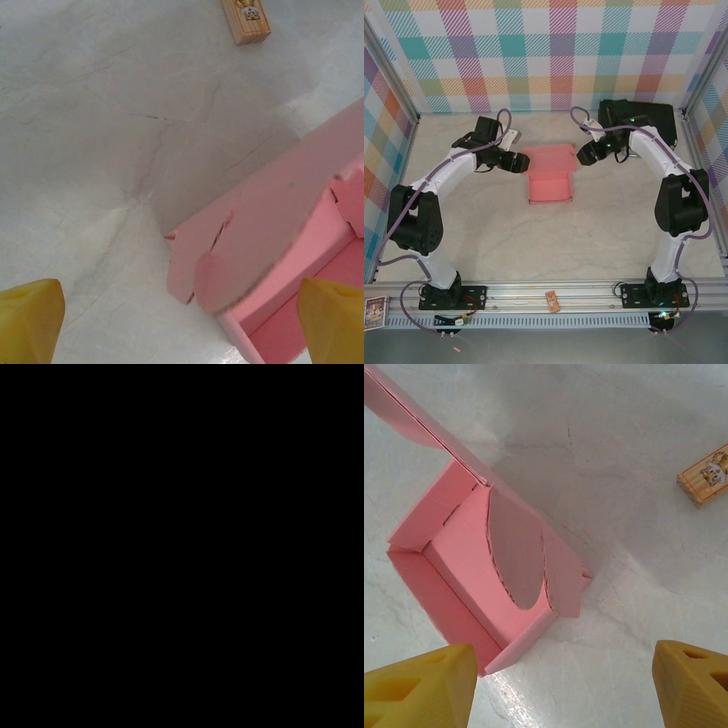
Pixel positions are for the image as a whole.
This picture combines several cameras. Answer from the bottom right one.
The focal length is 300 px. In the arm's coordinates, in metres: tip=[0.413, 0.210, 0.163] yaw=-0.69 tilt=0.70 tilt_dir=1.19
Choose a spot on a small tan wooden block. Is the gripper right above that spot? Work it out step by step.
Small tan wooden block: at (726, 466)
Where the gripper would land: (611, 627)
Error right in the image ≈ 0.090 m
Error up in the image ≈ 0.113 m
Image right, in the arm's axes = (cos(yaw), sin(yaw)) = (cos(-0.69), sin(-0.69)) = (0.771, -0.637)
Image up, in the arm's axes = (-sin(yaw), cos(yaw)) = (0.637, 0.771)
Move = error right · image right + error up · image up = 0.090 · (0.771, -0.637) + 0.113 · (0.637, 0.771) = (0.141, 0.030) m
Goal = tip + move = (0.413, 0.210) + (0.141, 0.030) = (0.554, 0.240) m
Length of the move = √(0.141² + 0.030²) = 0.144 m
Lined up (within 0.02 m)? 0.144 ≥ 0.02, so no
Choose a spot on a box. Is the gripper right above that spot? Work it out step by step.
Box: at (464, 561)
Where the gripper would land: (611, 627)
Error right in the image ≈ -0.136 m
Error up in the image ≈ 0.059 m
Image right, in the arm's axes = (cos(yaw), sin(yaw)) = (cos(-0.69), sin(-0.69)) = (0.771, -0.637)
Image up, in the arm's axes = (-sin(yaw), cos(yaw)) = (0.637, 0.771)
Move = error right · image right + error up · image up = -0.136 · (0.771, -0.637) + 0.059 · (0.637, 0.771) = (-0.067, 0.132) m
Goal = tip + move = (0.413, 0.210) + (-0.067, 0.132) = (0.346, 0.342) m
Length of the move = √((-0.067)² + 0.132²) = 0.148 m
Lined up (within 0.02 m)? 0.148 ≥ 0.02, so no
